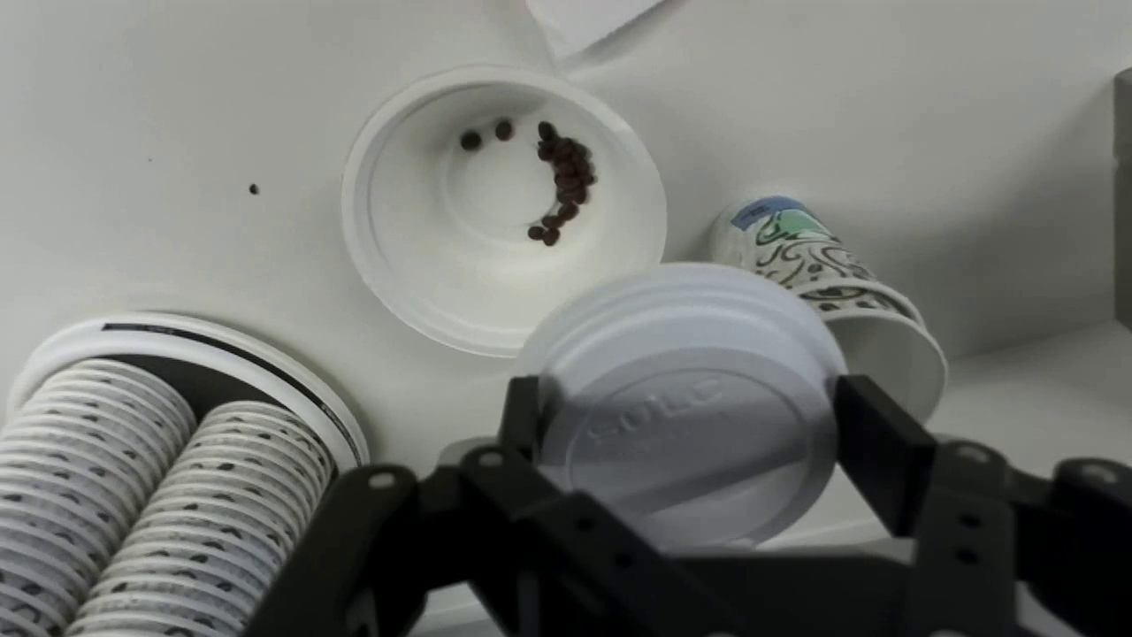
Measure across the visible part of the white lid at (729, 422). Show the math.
True size ≈ 8.1 cm
Edges: (555, 313), (826, 484)
Size in the image = √((826 − 555)² + (484 − 313)²) = 320 px
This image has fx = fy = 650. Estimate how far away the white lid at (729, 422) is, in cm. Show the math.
Distance from the camera = focal length × true size ÷ size in the image = 650 × 8.1 ÷ 320 = 16.5 cm
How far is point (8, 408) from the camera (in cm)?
42.7
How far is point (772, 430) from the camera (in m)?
0.16
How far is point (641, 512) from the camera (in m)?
0.17
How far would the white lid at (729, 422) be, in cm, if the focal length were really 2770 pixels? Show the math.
Distance from the camera = focal length × true size ÷ size in the image = 2770 × 8.1 ÷ 320 = 70.1 cm
